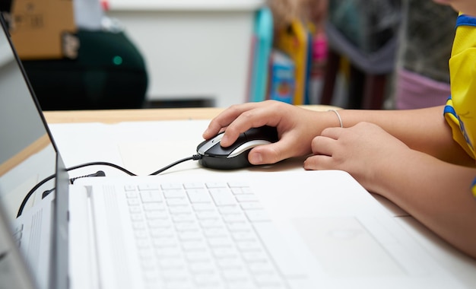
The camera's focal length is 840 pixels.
<question>Work out how long the black mouse seen at x=235, y=149 is.
Options: 0.010 meters | 0.090 meters | 0.043 meters | 0.020 meters</question>
<answer>0.090 meters</answer>
